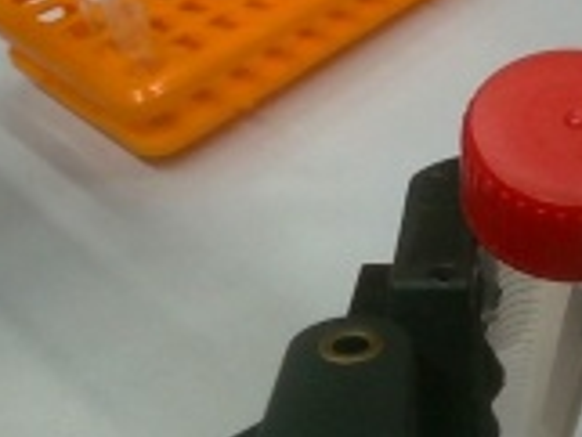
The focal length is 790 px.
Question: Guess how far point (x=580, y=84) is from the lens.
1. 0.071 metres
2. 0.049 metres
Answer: 1

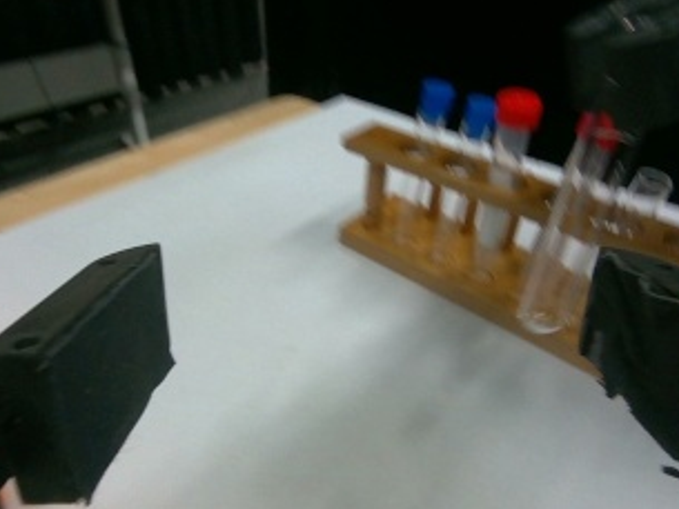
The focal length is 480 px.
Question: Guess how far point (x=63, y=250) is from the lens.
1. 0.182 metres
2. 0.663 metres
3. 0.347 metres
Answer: 3

